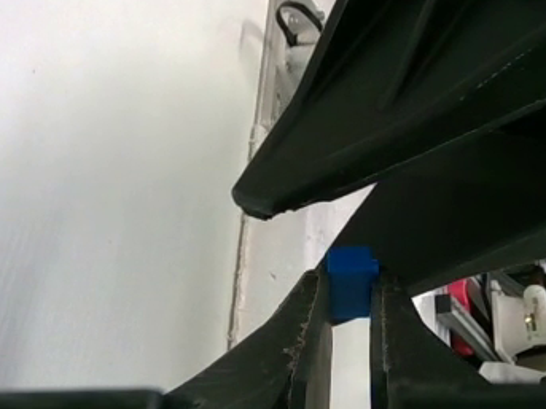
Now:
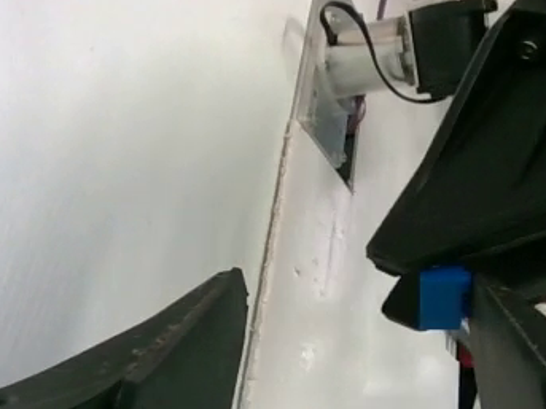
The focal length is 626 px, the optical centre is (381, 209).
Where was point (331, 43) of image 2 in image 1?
[291, 44]
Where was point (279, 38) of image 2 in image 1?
[236, 43]
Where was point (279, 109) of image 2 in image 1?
[241, 114]
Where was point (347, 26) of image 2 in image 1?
[305, 26]
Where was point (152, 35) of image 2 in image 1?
[97, 51]
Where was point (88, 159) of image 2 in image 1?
[38, 182]
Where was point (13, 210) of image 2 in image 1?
out of view
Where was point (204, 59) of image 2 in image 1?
[156, 71]
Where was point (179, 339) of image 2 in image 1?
on the gripper
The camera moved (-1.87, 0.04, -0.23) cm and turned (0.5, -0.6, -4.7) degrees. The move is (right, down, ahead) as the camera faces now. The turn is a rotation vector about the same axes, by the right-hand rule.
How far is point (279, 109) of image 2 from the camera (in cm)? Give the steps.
In image 1: (241, 114)
Lens distortion: small
Without the rotation = (241, 114) rotated by (-0.5, 0.6, 4.7) degrees = (256, 109)
Disparity in x = 256 - 279 = -23 px
Pixels from centre = 256 - 381 = -125 px
Depth = (focal length × move right - pixels from centre × move ahead) / disparity = (626 × (-1.87) - (-125) × (-0.23)) / (-23) = (-1170.62 - 28.75) / (-23) = -1199.37 / (-23) = 52.1 cm
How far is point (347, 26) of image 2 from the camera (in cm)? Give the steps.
In image 1: (305, 26)
Lens distortion: small
Without the rotation = (305, 26) rotated by (-0.5, 0.6, 4.7) degrees = (327, 27)
Disparity in x = 327 - 347 = -20 px
Pixels from centre = 327 - 381 = -54 px
Depth = (focal length × move right - pixels from centre × move ahead) / disparity = (626 × (-1.87) - (-54) × (-0.23)) / (-20) = (-1170.62 - 12.42) / (-20) = -1183.04 / (-20) = 59.2 cm
